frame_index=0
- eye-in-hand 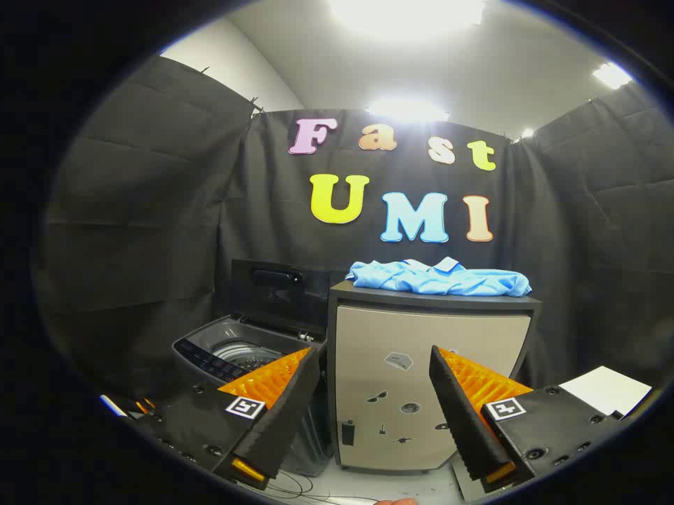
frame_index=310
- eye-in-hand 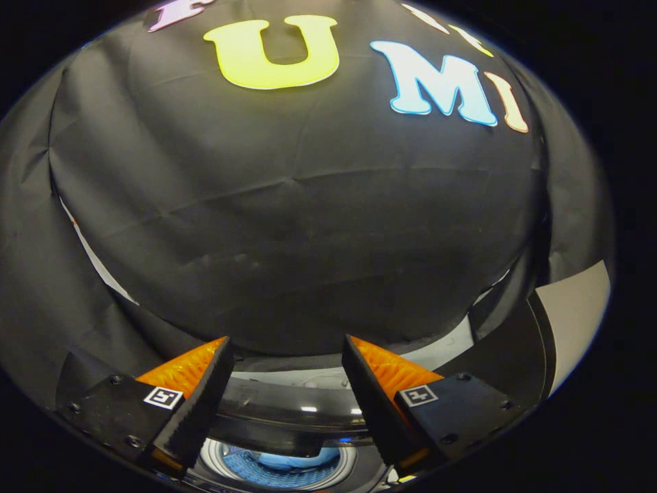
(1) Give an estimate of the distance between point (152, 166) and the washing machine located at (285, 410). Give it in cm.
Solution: ~60.6 cm
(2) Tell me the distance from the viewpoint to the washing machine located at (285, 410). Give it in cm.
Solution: ~23.1 cm
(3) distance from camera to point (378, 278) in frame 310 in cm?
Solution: ~73.9 cm
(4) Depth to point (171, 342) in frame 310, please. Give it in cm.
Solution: ~54.6 cm
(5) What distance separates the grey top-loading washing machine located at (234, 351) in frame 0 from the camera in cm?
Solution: ~63.2 cm
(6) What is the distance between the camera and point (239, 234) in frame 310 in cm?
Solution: ~55.4 cm
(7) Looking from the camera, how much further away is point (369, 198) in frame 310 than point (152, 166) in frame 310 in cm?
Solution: ~21.9 cm
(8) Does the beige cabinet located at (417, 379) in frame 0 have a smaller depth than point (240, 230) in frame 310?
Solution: yes
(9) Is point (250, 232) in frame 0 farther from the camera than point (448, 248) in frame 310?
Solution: yes
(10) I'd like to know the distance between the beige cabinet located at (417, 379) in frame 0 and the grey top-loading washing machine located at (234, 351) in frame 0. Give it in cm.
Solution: ~57.1 cm
